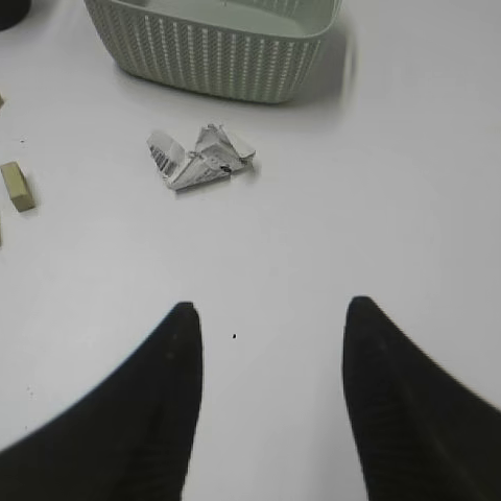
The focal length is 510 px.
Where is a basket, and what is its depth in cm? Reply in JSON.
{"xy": [238, 49], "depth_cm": 39.6}
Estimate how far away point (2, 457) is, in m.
0.064
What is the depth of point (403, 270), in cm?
40.1
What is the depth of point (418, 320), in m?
0.384
